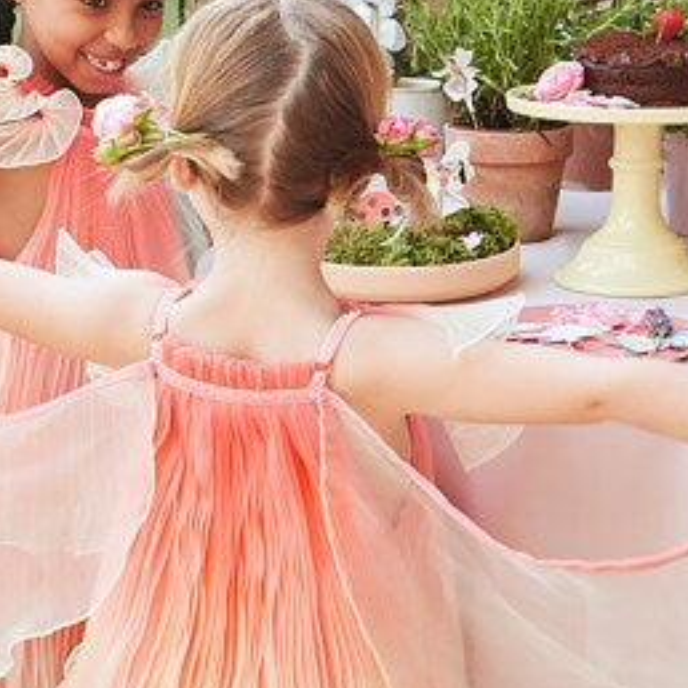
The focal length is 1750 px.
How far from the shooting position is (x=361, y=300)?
2.10 meters

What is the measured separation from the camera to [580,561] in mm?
1613

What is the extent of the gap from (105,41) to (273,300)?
0.74m

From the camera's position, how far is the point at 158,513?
1625mm

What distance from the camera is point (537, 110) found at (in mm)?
2144

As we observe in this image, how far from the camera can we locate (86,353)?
1.64 meters

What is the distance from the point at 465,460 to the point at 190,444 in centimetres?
28

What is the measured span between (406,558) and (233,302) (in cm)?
28

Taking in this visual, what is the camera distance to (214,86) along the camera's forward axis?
1.51m

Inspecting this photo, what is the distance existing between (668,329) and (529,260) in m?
0.44

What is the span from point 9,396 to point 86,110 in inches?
14.6

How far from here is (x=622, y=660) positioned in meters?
1.53

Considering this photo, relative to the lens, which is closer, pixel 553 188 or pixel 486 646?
pixel 486 646

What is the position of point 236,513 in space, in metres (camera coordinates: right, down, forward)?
(-0.10, 0.15, 1.59)

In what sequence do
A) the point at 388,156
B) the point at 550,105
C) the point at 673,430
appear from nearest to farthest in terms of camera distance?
the point at 673,430
the point at 388,156
the point at 550,105

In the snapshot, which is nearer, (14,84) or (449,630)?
(449,630)

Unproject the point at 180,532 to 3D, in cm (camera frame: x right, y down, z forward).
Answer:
(-15, 17, 161)

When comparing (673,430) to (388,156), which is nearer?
(673,430)

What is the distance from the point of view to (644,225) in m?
2.19

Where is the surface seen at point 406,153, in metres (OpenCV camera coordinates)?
(0.07, -0.20, 1.90)

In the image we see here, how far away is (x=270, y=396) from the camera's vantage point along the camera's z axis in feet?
5.02

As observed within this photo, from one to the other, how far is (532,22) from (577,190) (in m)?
0.42

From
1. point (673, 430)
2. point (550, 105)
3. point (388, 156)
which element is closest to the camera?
point (673, 430)
